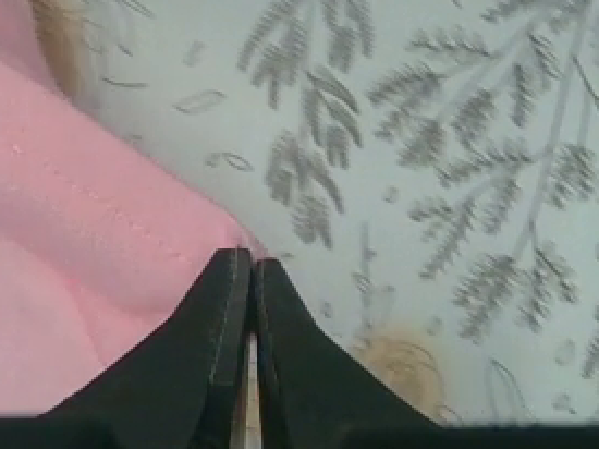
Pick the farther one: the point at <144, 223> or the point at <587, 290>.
Looks like the point at <587, 290>.
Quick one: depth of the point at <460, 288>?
Roughly 23.8cm.
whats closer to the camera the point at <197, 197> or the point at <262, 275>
The point at <262, 275>, I think.
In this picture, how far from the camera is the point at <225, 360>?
It's roughly 9.6cm from the lens.
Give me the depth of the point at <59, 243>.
Estimated at 15.8cm.
